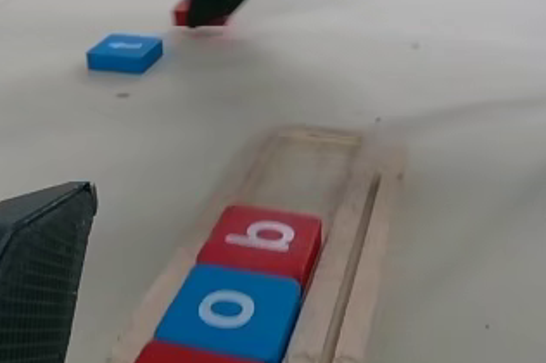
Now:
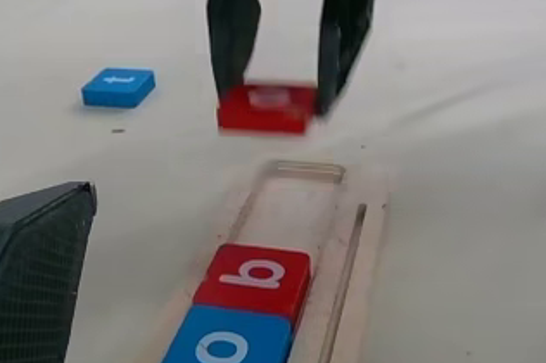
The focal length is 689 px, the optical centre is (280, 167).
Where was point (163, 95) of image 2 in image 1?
[170, 63]
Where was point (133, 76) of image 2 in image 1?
[140, 43]
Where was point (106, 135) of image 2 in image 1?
[110, 100]
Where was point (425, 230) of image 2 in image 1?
[442, 203]
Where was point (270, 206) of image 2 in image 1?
[280, 169]
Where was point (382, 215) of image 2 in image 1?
[397, 186]
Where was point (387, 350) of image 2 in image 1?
[401, 319]
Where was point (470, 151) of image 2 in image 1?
[489, 128]
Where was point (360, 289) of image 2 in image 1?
[373, 257]
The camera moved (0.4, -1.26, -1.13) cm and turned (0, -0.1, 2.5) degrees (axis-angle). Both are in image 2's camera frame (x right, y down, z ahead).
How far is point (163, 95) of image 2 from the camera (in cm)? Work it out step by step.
Match in image 1: (170, 63)
Lens distortion: small
Without the rotation = (170, 63) rotated by (0, 0.1, -2.5) degrees = (167, 68)
Shift in y = 68 - 95 = -27 px
Pixels from centre = 68 - 167 = -99 px
Depth = (focal length * move down - pixels from centre * move ahead) / shift = (689 * (-1.26) - (-99) * (-1.13)) / (-27) = (-868.14 - 111.87) / (-27) = -980.01 / (-27) = 36.3 cm
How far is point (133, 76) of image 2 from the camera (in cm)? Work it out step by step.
Match in image 1: (140, 43)
Lens distortion: small
Without the rotation = (140, 43) rotated by (0, 0.1, -2.5) degrees = (136, 49)
Shift in y = 49 - 76 = -27 px
Pixels from centre = 49 - 167 = -118 px
Depth = (focal length * move down - pixels from centre * move ahead) / shift = (689 * (-1.26) - (-118) * (-1.13)) / (-27) = (-868.14 - 133.34) / (-27) = -1001.48 / (-27) = 37.1 cm
